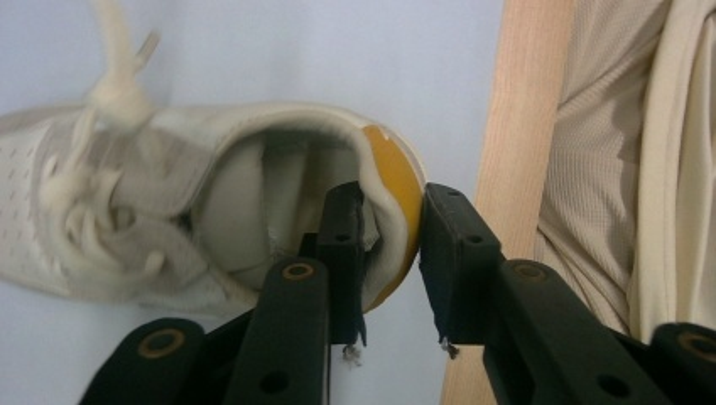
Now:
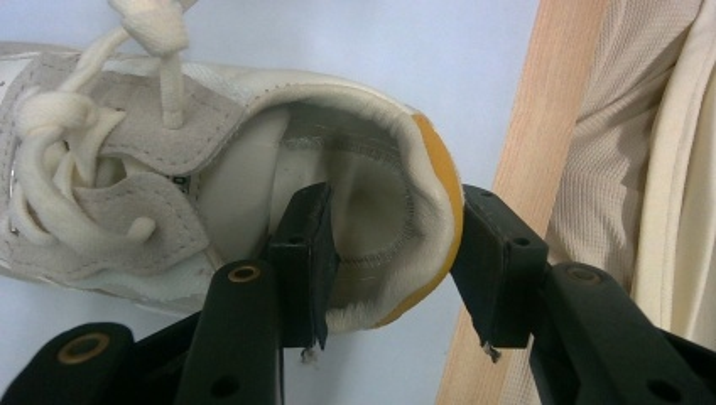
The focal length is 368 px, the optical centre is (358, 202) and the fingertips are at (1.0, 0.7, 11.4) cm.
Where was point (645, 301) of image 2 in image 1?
[649, 269]
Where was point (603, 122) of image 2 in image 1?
[596, 95]
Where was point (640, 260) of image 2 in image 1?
[640, 230]
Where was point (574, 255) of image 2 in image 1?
[576, 231]
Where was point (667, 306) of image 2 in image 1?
[671, 272]
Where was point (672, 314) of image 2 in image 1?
[677, 279]
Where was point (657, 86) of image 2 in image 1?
[647, 55]
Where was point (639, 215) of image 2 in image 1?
[636, 187]
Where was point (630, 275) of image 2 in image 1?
[633, 246]
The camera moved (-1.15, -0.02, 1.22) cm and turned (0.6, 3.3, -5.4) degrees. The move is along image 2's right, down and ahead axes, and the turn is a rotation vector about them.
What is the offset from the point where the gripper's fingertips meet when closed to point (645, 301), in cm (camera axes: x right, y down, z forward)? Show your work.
In image 1: (649, 269)
Lens distortion: small
With the camera's turn undone = (649, 269) rotated by (-0.6, -3.3, 5.4) degrees = (609, 295)
Disparity in x = 609 − 645 = -36 px
Pixels from centre = 609 − 358 = 251 px
Depth = (focal length × move right − pixels from centre × move ahead) / disparity = (368 × (-1.15) − 251 × 1.22) / (-36) = (-423.2 − 306.22) / (-36) = -729.42 / (-36) = 20.3 cm
Right of the camera ≈ 16.1 cm
Down from the camera ≈ 5.5 cm
From the fingertips = (right, down, depth) − fingertips = (16.1, 5.5, 20.3) − (1.0, 0.7, 11.4) = (15.1, 4.8, 8.9) cm
Between the fingers? no
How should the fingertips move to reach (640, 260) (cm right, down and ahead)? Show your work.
In image 1: (640, 230)
Lens distortion: small
With the camera's turn undone = (640, 230) rotated by (-0.6, -3.3, 5.4) degrees = (604, 257)
Disparity in x = 604 − 640 = -36 px
Pixels from centre = 604 − 358 = 246 px
Depth = (focal length × move right − pixels from centre × move ahead) / disparity = (368 × (-1.15) − 246 × 1.22) / (-36) = (-423.2 − 300.12) / (-36) = -723.32 / (-36) = 20.1 cm
Right of the camera ≈ 15.6 cm
Down from the camera ≈ 3.2 cm
From the fingertips = (right, down, depth) − fingertips = (15.6, 3.2, 20.1) − (1.0, 0.7, 11.4) = (14.6, 2.5, 8.7) cm
Between the fingers? no
